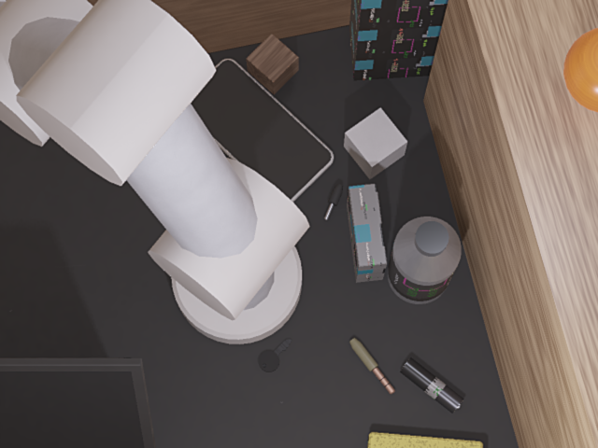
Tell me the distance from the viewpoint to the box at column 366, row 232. Around 132 cm
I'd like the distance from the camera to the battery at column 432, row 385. Around 134 cm
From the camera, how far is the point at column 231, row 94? Around 142 cm
